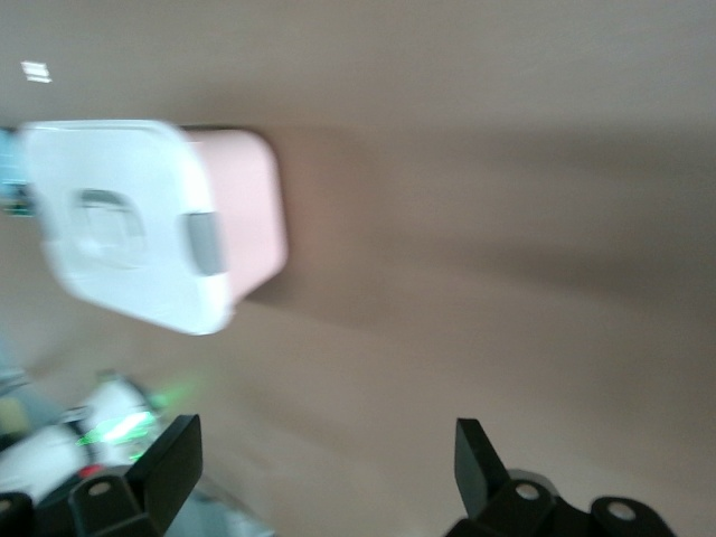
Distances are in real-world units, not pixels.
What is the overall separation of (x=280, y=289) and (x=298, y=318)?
49 millimetres

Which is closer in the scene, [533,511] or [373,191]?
[533,511]

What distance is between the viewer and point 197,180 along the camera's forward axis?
42.0 centimetres

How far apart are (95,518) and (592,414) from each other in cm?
47.5

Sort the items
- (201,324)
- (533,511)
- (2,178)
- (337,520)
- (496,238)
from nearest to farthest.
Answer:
(533,511), (496,238), (201,324), (337,520), (2,178)

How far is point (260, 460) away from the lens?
2.677 feet

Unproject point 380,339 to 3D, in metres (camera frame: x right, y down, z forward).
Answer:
(0.026, 0.089, 0.557)

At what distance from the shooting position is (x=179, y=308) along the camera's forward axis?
0.49 m

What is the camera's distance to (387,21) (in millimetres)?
410

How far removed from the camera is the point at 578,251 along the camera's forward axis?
1.310 ft

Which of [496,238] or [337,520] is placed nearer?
[496,238]

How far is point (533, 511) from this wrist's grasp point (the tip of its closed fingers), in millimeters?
83

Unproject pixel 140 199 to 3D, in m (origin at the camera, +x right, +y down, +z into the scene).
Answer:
(-0.234, -0.075, 0.457)

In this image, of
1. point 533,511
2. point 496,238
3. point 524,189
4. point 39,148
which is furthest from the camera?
point 39,148

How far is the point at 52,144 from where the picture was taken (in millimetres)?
501

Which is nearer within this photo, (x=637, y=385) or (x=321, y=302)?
(x=637, y=385)

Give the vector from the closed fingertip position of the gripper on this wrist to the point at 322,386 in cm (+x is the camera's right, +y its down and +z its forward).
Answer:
(-4.6, 11.4, 48.3)

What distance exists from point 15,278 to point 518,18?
1270 mm

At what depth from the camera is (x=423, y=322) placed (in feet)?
1.69

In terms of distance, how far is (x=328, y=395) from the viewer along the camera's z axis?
0.65 m

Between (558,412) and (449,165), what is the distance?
292 mm

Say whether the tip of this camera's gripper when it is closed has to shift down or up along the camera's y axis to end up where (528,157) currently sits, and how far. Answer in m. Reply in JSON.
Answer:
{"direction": "up", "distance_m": 0.163}

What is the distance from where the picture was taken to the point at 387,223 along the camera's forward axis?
49.0cm

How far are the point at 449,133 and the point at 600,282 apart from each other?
19.9cm

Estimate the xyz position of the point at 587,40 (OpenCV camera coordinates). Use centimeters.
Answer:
(18.0, -18.2, 33.9)

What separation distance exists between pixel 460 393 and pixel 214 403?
0.51m

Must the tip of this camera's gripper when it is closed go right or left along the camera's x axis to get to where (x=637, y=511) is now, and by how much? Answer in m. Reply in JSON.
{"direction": "right", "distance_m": 0.071}
